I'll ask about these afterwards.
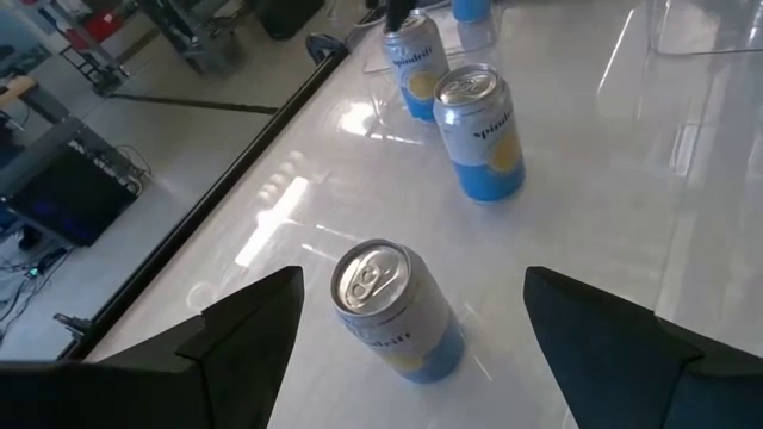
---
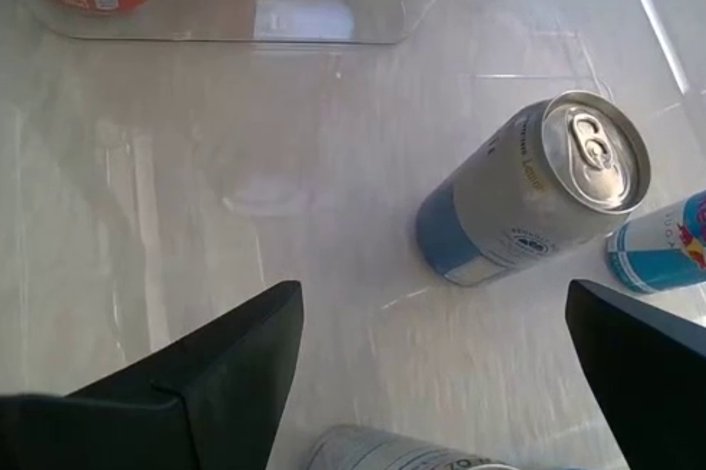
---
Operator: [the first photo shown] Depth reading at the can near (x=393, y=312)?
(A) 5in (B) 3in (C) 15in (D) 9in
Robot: D
